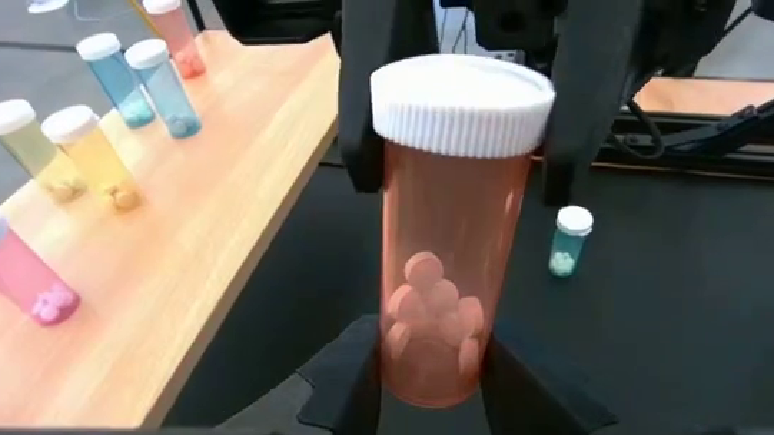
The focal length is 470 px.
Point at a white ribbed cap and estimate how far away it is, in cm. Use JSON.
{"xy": [100, 45], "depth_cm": 31.8}
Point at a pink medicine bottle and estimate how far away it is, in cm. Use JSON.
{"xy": [459, 105], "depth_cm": 5.9}
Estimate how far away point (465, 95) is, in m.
0.06
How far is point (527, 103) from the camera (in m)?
0.06
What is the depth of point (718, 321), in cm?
35.6
